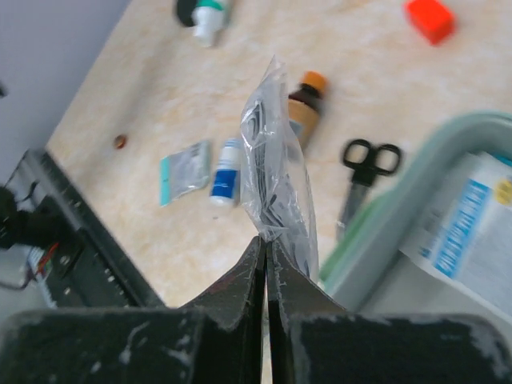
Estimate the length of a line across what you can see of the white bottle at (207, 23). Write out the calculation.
Real size ≈ 4.4 cm
Edges: (195, 23), (224, 23)
Size in the image = 224 − 195 = 29 px
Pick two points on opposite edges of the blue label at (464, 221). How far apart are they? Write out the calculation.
Real size ≈ 7.2 cm
Edges: (443, 272), (480, 183)
Size in the image = √((480 − 443)² + (272 − 183)²) = 96 px
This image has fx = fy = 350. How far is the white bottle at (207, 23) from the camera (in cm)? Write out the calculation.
Distance = focal length × real size / size in the image = 350 × 4.4 / 29 = 53.1 cm
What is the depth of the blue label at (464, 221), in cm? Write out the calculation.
Distance = focal length × real size / size in the image = 350 × 7.2 / 96 = 26.2 cm
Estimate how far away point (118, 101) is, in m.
0.656
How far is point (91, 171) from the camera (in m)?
0.634
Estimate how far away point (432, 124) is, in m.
0.333
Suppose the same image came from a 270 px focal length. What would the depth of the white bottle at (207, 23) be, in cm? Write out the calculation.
Distance = focal length × real size / size in the image = 270 × 4.4 / 29 = 41.0 cm
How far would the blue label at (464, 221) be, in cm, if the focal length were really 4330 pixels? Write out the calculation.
Distance = focal length × real size / size in the image = 4330 × 7.2 / 96 = 324.8 cm
